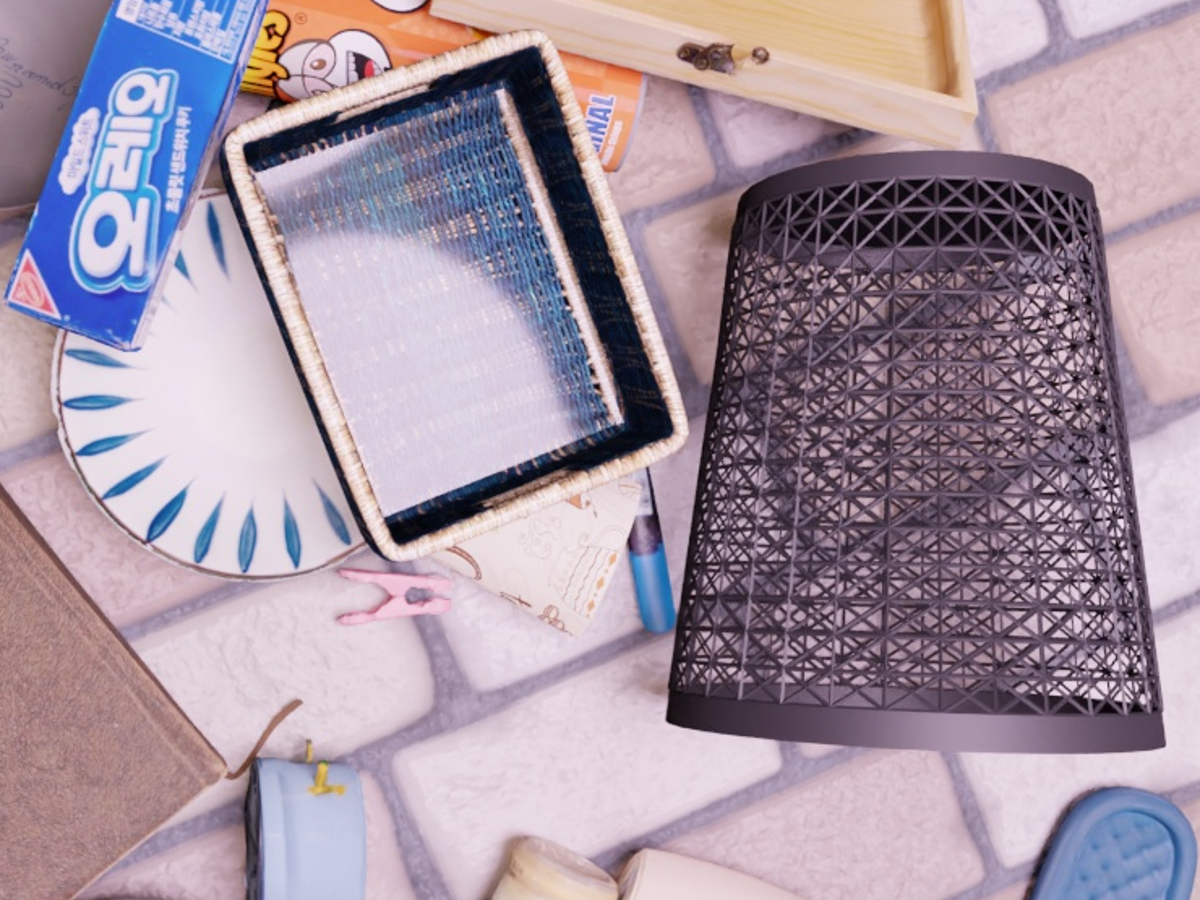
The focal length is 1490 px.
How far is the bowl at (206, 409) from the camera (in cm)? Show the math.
Edge pixels: (198, 200), (340, 561)
Real size ≈ 18.1 cm
Size in pixels = √((340 − 198)² + (561 − 200)²) = 388 px
Distance from the camera = focal length × real size / size in pixels = 1490 × 18.1 / 388 = 69.5 cm
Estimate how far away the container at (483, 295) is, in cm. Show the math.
Edge pixels: (379, 73), (537, 510)
Real size ≈ 19.8 cm
Size in pixels = √((537 − 379)² + (510 − 73)²) = 465 px
Distance from the camera = focal length × real size / size in pixels = 1490 × 19.8 / 465 = 63.4 cm
